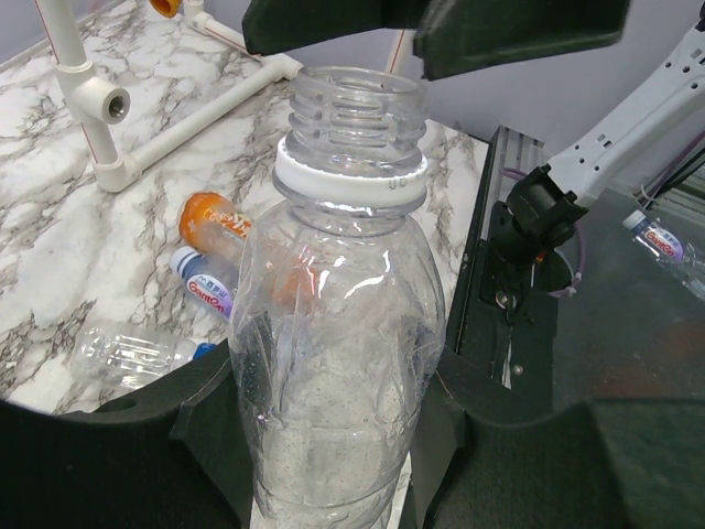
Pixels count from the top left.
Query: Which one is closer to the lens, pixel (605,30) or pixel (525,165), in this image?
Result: pixel (605,30)
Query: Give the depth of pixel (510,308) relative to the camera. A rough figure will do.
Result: 582 mm
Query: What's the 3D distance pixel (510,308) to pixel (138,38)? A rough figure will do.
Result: 742 mm
